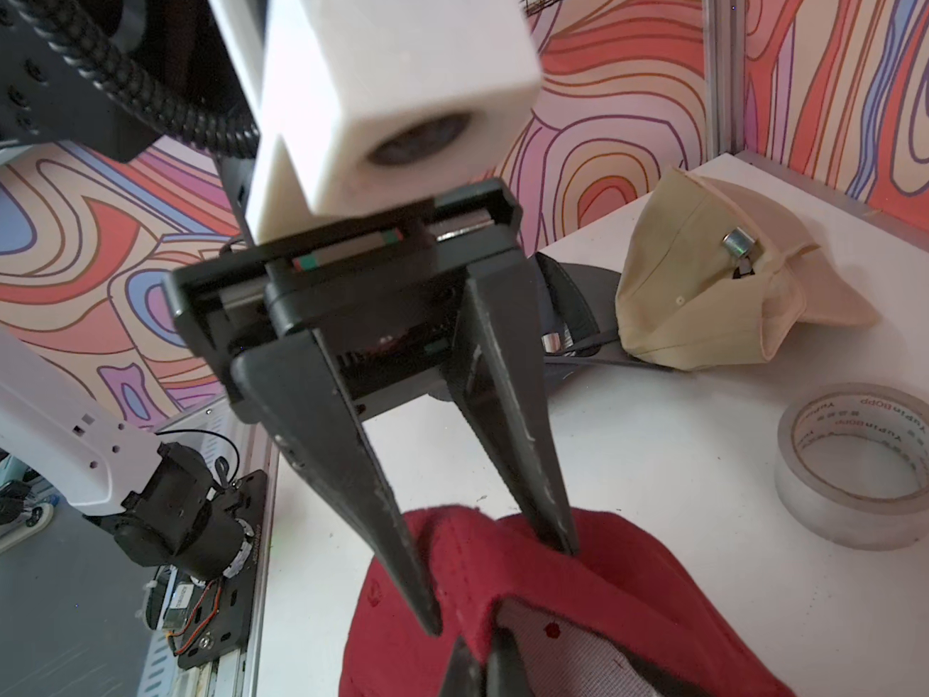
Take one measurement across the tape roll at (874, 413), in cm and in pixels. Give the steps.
Physical size ≈ 10.9 cm
Opposite edges: (866, 549), (875, 384)
Size in the image = sqrt((875 - 866)^2 + (549 - 384)^2) = 165 px
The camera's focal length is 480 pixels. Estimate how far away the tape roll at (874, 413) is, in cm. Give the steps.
Depth = focal length * physical size / size in the image = 480 * 10.9 / 165 = 31.7 cm
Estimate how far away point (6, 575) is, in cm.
63.9
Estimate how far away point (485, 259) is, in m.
0.147
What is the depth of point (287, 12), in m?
0.061
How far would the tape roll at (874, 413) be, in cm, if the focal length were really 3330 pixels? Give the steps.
Depth = focal length * physical size / size in the image = 3330 * 10.9 / 165 = 220.0 cm
